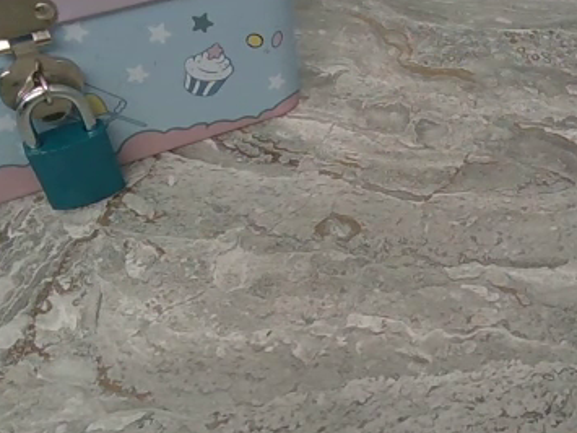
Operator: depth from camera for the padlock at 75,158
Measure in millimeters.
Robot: 206 millimeters.
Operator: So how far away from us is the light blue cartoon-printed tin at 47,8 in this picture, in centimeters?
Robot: 18.0 centimeters.
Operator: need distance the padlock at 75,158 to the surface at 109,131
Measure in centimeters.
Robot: 1.7 centimeters.
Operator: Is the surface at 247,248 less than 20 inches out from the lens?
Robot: Yep.
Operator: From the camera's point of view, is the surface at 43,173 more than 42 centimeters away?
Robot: Nope.
